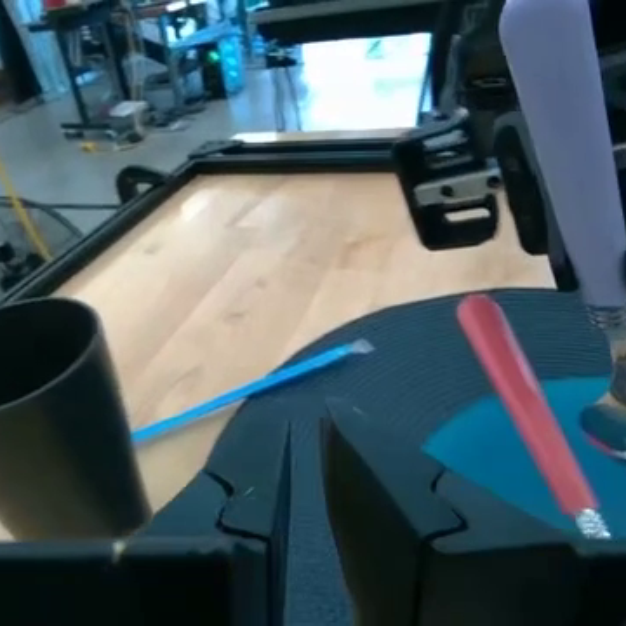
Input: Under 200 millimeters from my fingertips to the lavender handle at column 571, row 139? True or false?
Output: true
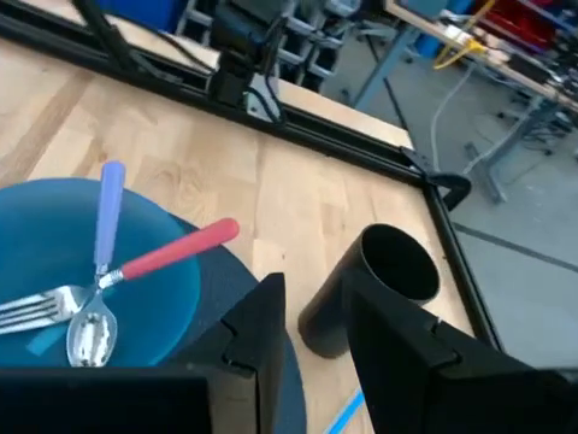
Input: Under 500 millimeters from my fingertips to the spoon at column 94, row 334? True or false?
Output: true
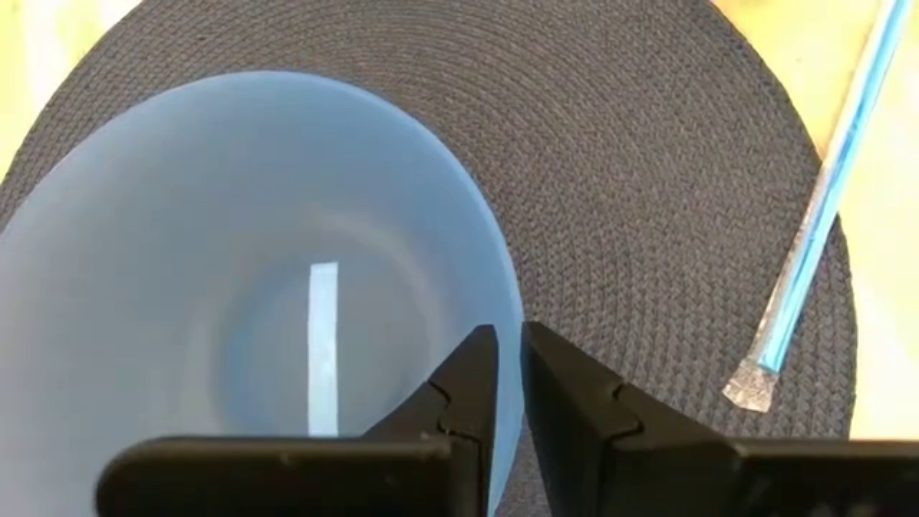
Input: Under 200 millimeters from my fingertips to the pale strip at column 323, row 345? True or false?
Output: true
